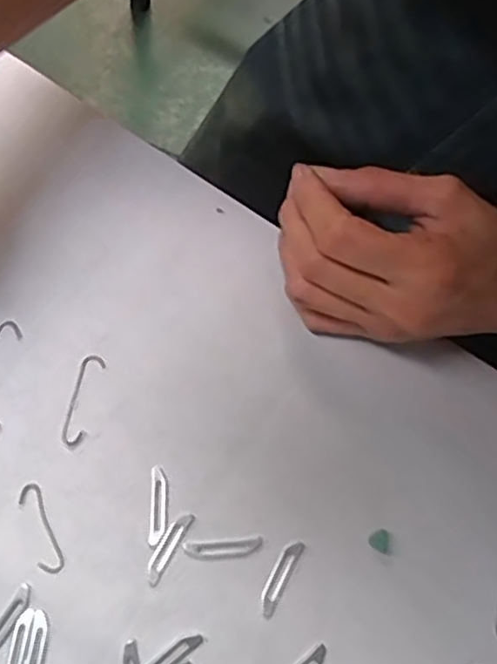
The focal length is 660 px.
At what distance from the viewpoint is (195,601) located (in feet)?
0.959

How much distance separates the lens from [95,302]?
31.9cm

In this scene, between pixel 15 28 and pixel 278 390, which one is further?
pixel 278 390

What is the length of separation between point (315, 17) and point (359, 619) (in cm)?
37.8

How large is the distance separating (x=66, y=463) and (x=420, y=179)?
0.200 meters

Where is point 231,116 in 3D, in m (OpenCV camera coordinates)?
(-0.015, -0.176, 0.537)

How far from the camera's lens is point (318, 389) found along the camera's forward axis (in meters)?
0.321

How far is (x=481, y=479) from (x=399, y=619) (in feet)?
0.232

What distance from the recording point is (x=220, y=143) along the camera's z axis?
0.563 metres

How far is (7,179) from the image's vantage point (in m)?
0.330

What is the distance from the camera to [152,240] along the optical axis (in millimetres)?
331

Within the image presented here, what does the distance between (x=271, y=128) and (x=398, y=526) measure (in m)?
0.304

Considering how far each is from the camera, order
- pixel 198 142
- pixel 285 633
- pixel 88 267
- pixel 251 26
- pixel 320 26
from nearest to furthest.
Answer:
pixel 285 633 → pixel 88 267 → pixel 320 26 → pixel 198 142 → pixel 251 26

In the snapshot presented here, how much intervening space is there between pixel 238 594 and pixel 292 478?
0.182ft

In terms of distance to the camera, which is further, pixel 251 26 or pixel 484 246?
pixel 251 26

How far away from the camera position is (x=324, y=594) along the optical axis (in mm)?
298

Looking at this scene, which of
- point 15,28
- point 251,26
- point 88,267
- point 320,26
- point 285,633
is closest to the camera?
point 15,28

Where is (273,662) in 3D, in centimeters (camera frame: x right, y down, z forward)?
(0.9, 13.9, 29.0)

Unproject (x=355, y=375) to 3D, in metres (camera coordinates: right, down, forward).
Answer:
(0.049, 0.020, 0.324)

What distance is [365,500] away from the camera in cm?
31.0

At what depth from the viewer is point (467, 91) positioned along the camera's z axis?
370mm

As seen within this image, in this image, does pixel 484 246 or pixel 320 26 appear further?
pixel 320 26

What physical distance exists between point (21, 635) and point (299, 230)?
8.36 inches
